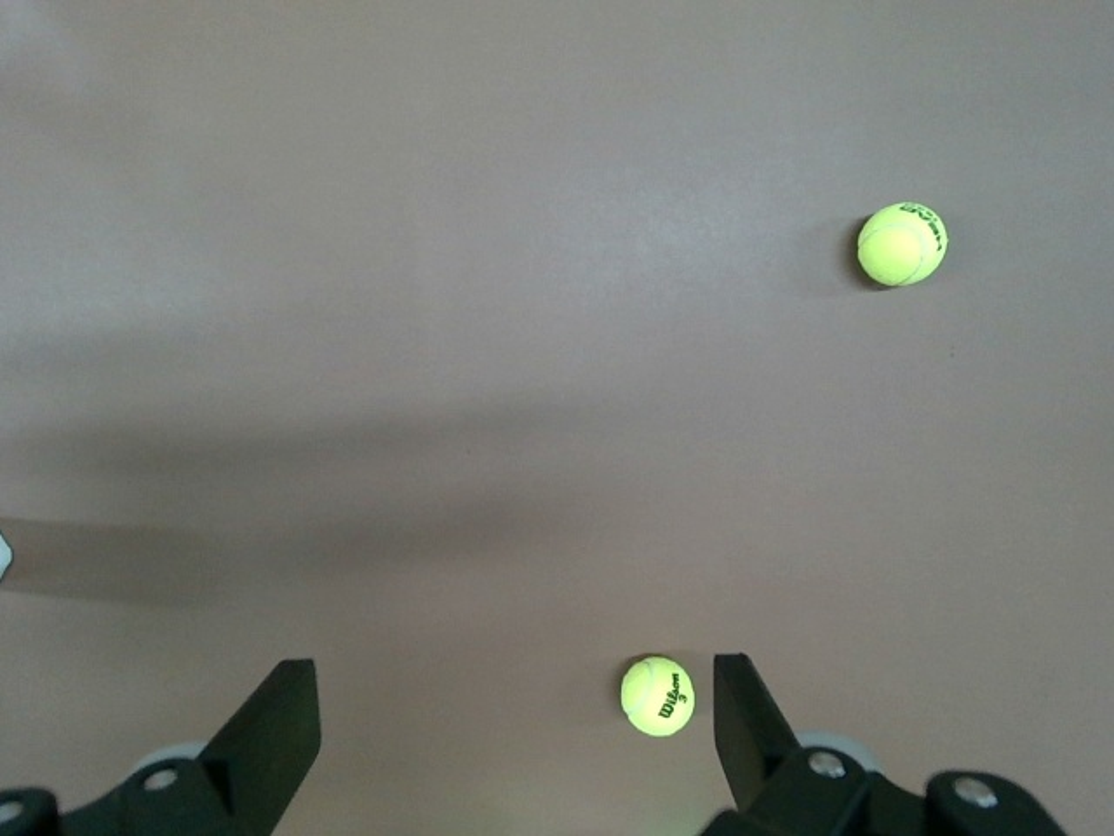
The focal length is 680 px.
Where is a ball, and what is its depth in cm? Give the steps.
Position in the image: (658, 694)
Opposite edges: (629, 667), (684, 723)
Apparent span = sqrt((684 - 629)^2 + (723 - 667)^2) = 78 px
Actual span ≈ 6.7 cm
Distance = focal length * actual span / apparent span = 680 * 6.7 / 78 = 58.4 cm
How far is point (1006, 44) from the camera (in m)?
0.554
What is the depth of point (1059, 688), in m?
0.651
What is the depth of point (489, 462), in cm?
62.9
